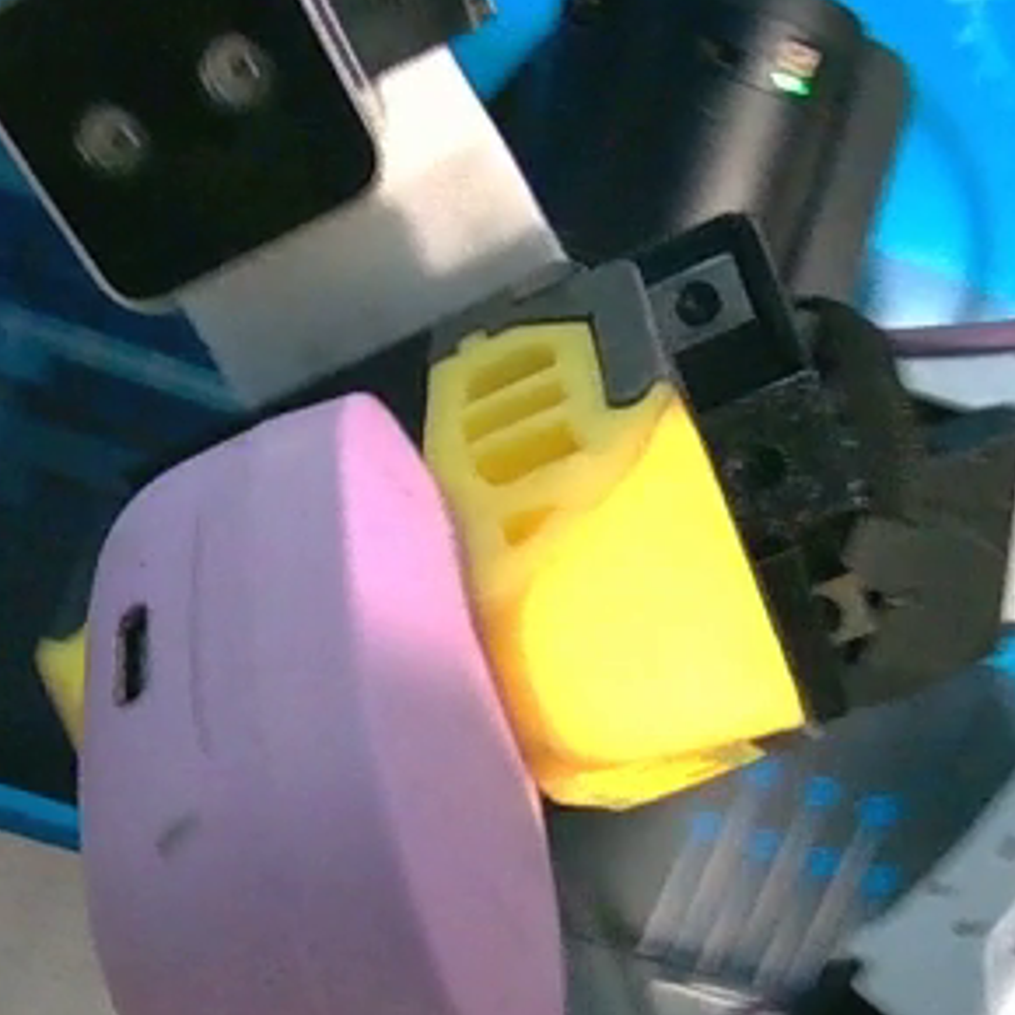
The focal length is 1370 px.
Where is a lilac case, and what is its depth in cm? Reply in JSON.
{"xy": [306, 799], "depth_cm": 8.4}
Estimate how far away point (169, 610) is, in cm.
9.5
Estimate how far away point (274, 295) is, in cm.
18.4
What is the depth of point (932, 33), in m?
0.651
